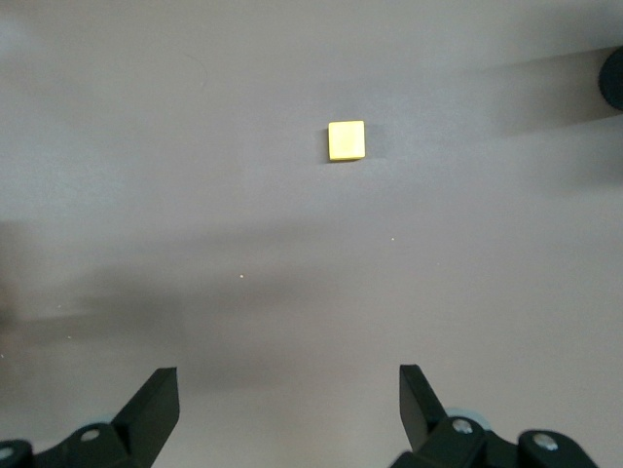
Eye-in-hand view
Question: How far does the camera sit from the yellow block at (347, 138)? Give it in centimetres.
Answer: 51.4

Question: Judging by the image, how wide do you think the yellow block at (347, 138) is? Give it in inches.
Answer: 1.9

